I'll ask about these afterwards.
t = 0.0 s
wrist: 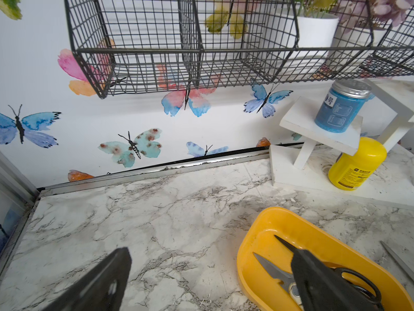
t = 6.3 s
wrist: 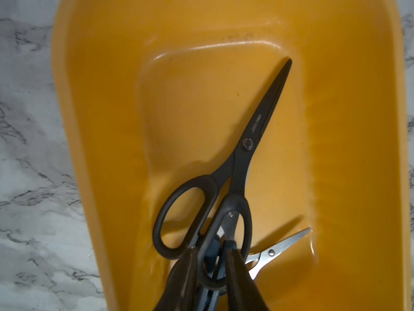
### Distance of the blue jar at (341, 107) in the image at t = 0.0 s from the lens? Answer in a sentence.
It's 0.329 m away.

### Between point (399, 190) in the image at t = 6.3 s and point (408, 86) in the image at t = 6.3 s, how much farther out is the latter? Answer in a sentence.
My estimate is 0.071 m.

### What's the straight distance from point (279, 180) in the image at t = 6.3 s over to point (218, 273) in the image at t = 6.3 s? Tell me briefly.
Approximately 0.086 m.

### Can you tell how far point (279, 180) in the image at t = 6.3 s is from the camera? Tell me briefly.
Depth: 0.151 m.

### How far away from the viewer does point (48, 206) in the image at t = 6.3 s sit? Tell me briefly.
Roughly 0.137 m.

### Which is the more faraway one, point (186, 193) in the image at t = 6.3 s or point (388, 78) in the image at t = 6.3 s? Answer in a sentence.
Point (186, 193) in the image at t = 6.3 s is further.

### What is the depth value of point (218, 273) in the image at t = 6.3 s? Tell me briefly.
0.128 m.

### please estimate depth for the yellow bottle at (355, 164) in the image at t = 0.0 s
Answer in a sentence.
It's 0.389 m away.

